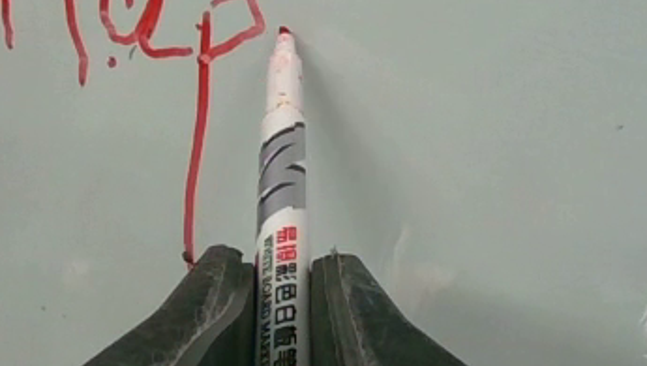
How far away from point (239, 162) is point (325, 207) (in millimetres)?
26

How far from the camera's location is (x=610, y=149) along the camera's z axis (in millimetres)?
177

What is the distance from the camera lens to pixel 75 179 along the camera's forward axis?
9.34 inches

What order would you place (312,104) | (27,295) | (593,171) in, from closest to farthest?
(593,171) < (312,104) < (27,295)

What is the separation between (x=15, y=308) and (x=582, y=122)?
0.614 feet

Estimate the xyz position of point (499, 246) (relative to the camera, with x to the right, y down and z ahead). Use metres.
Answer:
(0.041, 0.015, 0.193)

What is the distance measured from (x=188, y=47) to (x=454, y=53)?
6.9 centimetres

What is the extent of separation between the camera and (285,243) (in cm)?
14.5

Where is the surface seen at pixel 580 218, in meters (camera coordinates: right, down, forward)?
(0.057, 0.008, 0.184)

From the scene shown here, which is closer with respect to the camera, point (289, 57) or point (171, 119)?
point (289, 57)

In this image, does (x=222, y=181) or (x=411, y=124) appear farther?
(x=222, y=181)

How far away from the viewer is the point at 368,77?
0.19m

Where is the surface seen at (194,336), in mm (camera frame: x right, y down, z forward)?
(-15, 18, 97)

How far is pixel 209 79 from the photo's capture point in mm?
209

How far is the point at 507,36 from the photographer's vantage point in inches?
7.02

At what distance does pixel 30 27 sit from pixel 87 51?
20 mm

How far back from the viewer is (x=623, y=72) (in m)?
0.17

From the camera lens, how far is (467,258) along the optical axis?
19.7 centimetres

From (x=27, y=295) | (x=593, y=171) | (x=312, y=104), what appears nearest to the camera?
(x=593, y=171)

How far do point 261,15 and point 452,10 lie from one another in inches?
1.85

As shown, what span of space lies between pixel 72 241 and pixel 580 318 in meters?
0.15

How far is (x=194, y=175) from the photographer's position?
22.0cm

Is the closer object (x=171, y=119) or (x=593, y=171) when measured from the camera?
(x=593, y=171)
